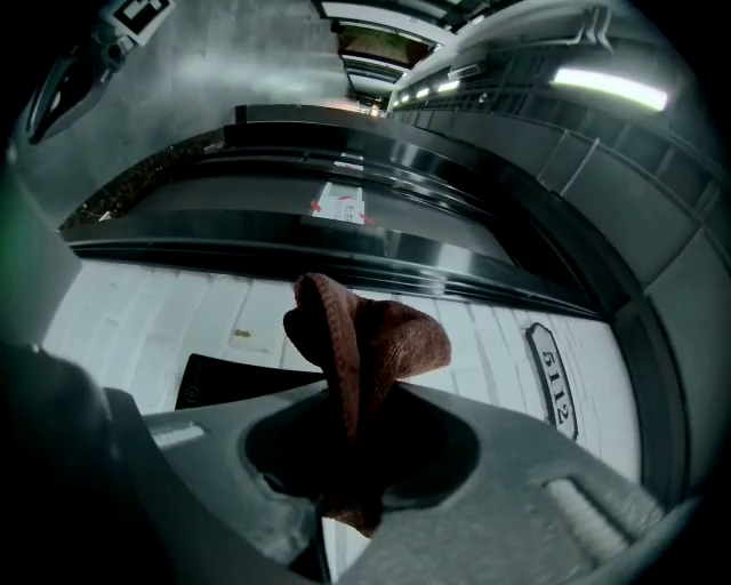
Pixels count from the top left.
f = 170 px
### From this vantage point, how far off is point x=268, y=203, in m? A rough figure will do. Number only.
0.68

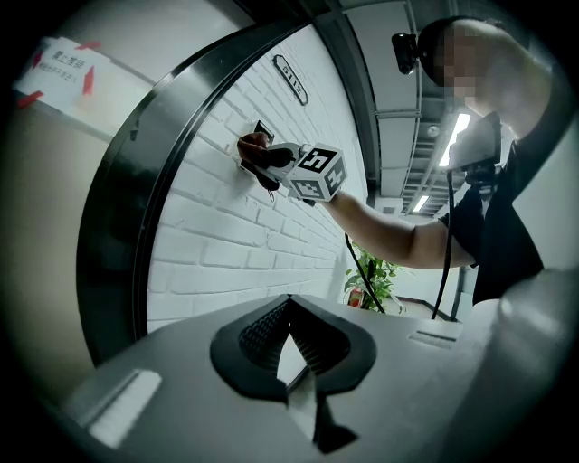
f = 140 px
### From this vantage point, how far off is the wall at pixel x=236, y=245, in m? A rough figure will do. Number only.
0.34

